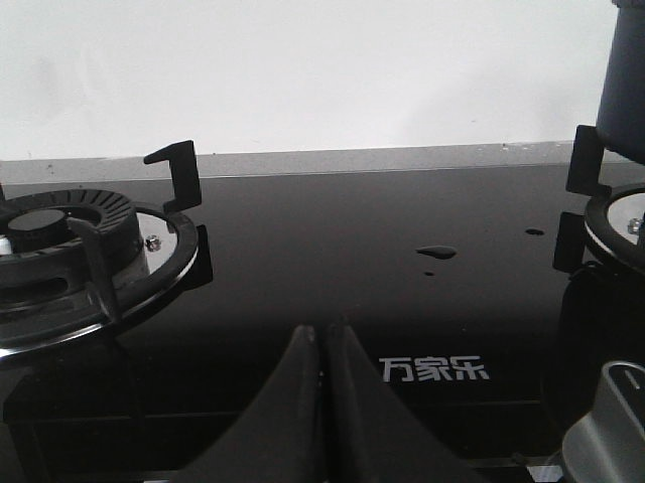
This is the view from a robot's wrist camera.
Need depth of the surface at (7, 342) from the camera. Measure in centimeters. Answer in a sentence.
The image puts the surface at (7, 342) at a depth of 24.6 cm.
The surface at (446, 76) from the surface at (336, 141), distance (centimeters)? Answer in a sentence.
The segment joining the surface at (446, 76) and the surface at (336, 141) has a length of 13.4 cm.
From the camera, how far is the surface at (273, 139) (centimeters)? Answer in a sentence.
Along the camera's viewing axis, the surface at (273, 139) is 54.9 cm out.
